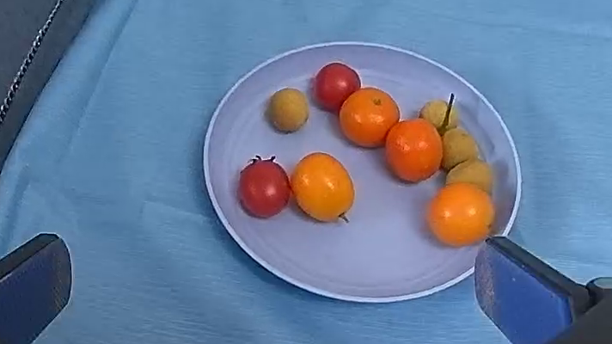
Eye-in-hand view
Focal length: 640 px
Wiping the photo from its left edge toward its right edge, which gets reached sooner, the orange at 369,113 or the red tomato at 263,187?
The red tomato
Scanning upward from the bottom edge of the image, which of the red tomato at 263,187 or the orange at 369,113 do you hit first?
The red tomato
